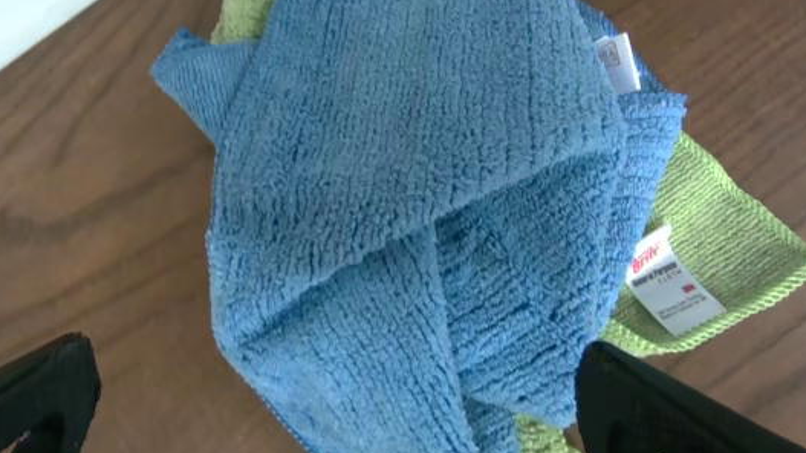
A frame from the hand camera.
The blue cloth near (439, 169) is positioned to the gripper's right.
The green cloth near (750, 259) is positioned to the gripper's right.
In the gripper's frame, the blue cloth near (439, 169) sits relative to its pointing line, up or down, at 0.017 metres up.
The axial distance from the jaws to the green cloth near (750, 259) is 0.079 metres.
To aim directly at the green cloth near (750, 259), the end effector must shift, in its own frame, down.
